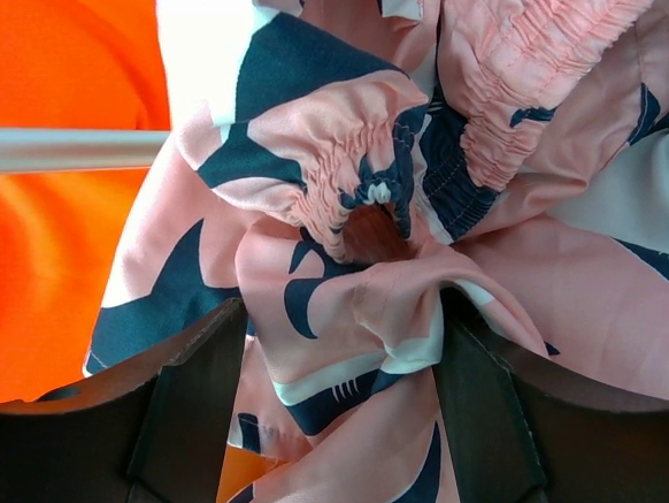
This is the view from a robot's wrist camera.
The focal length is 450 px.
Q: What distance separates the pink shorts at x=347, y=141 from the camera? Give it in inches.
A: 4.2 inches.
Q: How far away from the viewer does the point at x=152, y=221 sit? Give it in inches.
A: 6.1 inches.
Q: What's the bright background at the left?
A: Smooth orange fabric
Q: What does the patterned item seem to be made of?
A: Thin, smooth woven fabric
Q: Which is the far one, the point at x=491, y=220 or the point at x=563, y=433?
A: The point at x=491, y=220.
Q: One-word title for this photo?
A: Laundry
